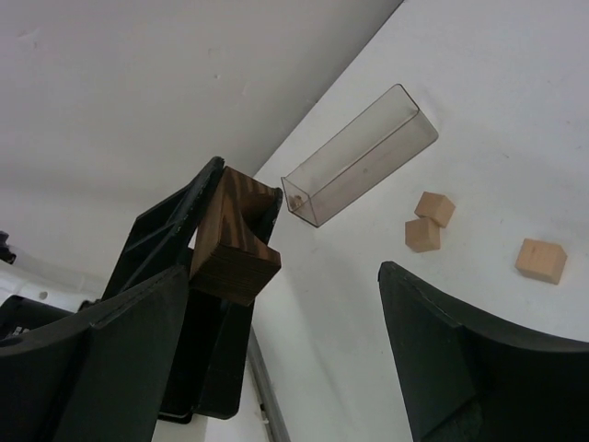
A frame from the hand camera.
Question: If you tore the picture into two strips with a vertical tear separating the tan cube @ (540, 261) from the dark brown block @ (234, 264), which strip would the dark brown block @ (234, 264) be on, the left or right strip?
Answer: left

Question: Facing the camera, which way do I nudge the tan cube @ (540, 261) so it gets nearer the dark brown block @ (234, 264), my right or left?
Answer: right

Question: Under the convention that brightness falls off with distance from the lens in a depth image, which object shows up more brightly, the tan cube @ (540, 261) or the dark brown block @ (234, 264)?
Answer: the dark brown block

